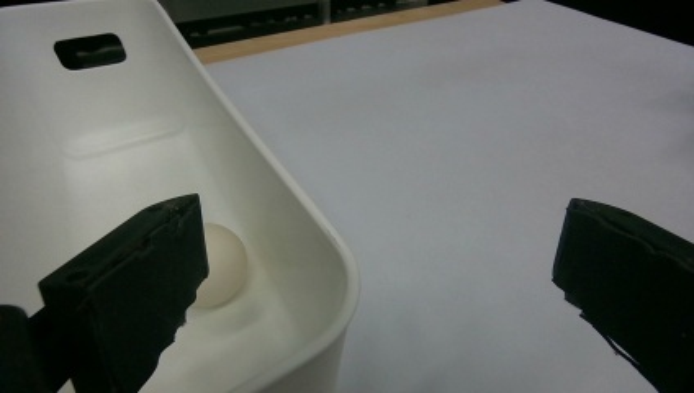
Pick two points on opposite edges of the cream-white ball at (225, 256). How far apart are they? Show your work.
True span ≈ 3.8 cm
Edges: (218, 305), (229, 230)
Span in the image = sqrt((229 - 218)^2 + (305 - 230)^2) = 76 px
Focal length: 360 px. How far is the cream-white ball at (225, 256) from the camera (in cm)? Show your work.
Distance from the camera = focal length * true span / span in the image = 360 * 3.8 / 76 = 18.0 cm
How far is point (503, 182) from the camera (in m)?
0.26
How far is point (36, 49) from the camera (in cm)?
22.8
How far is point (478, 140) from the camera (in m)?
0.30
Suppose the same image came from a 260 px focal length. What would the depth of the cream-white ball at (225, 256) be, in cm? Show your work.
Distance from the camera = focal length * true span / span in the image = 260 * 3.8 / 76 = 13.0 cm
